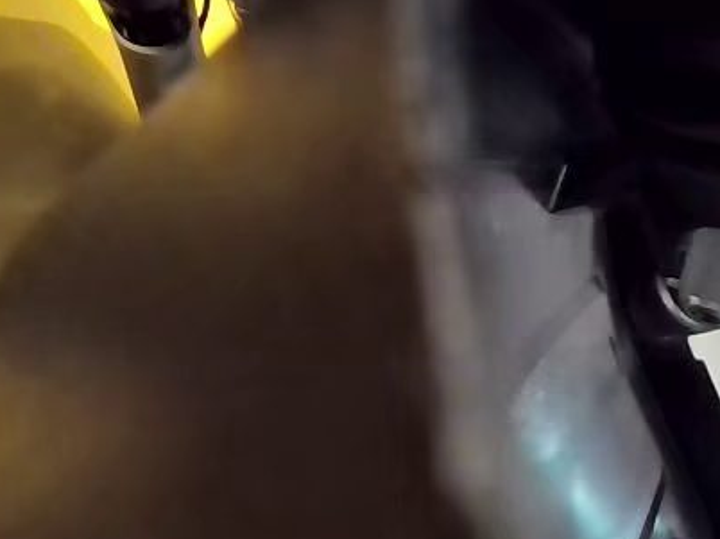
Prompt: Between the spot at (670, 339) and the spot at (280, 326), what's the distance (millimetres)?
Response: 75 mm

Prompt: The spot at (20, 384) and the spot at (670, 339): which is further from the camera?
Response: The spot at (20, 384)

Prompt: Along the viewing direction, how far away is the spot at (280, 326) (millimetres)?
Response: 96 mm

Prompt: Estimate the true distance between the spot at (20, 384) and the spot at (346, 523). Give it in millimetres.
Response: 86 mm

